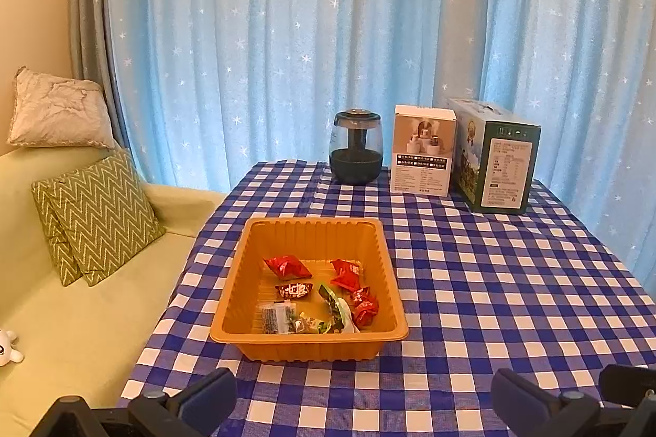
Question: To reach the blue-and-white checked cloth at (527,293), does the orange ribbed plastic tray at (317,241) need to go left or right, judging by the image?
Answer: Right.

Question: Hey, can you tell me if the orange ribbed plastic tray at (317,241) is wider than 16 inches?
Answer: No.

